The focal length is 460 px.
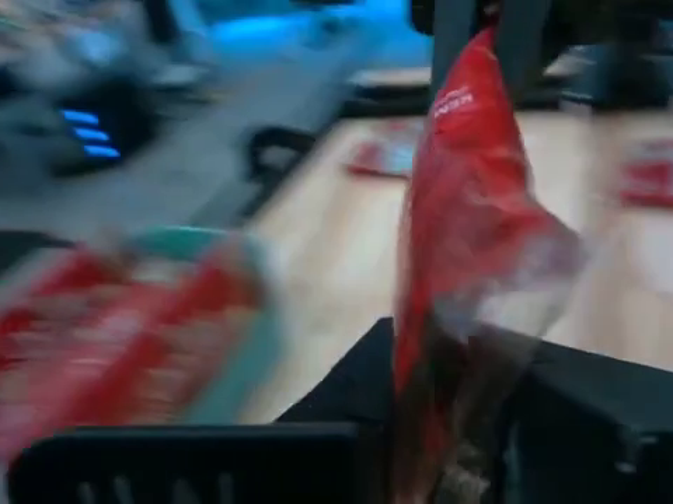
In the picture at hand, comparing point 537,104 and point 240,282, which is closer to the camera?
point 240,282

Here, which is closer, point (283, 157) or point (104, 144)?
point (283, 157)

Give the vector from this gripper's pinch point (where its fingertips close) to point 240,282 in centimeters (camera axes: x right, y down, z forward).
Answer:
(-8.0, -0.1, 19.2)

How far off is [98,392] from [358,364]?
202 millimetres

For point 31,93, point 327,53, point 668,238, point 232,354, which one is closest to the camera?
point 232,354

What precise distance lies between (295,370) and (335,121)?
1.377 ft

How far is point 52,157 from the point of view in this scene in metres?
2.970

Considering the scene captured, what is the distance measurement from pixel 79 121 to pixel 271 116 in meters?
1.108

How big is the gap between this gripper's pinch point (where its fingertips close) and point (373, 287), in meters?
0.266

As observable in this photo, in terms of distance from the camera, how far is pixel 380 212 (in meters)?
0.459

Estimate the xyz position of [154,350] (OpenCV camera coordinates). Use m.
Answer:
(-0.098, 0.054, 0.255)

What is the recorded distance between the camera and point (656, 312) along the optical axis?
11.14 inches

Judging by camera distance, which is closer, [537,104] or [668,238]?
[668,238]

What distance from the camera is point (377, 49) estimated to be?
10.830 feet

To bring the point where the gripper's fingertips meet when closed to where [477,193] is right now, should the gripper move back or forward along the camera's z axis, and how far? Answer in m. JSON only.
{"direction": "back", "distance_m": 0.035}

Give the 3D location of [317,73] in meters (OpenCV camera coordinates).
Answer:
(-0.128, -1.272, 3.259)

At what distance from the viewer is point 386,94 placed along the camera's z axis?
2.128 ft

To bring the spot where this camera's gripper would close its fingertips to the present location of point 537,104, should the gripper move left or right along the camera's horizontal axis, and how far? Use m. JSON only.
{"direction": "right", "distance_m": 0.228}

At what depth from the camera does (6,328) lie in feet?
0.953

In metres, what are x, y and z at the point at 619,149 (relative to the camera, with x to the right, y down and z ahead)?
(0.286, -0.104, 0.437)

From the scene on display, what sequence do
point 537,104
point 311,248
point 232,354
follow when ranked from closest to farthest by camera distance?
point 232,354, point 311,248, point 537,104

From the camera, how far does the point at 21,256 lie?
2.180 m

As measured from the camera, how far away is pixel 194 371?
0.272m

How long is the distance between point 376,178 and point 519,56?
0.387 meters

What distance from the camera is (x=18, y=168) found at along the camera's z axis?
9.948 feet

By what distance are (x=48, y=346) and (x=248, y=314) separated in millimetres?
129

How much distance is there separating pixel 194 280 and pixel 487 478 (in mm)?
238
